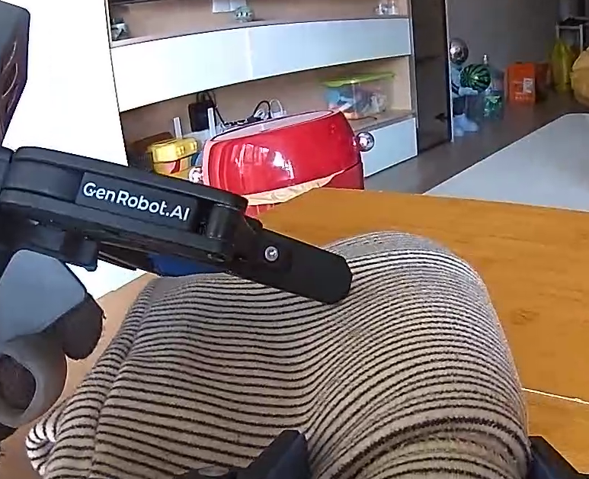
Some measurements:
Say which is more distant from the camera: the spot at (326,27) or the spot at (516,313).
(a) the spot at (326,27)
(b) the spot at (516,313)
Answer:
a
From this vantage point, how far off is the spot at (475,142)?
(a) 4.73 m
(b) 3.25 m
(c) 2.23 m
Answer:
b
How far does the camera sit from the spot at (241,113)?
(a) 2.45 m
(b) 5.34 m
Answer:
a
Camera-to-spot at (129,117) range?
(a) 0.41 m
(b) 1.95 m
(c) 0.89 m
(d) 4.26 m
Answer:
b
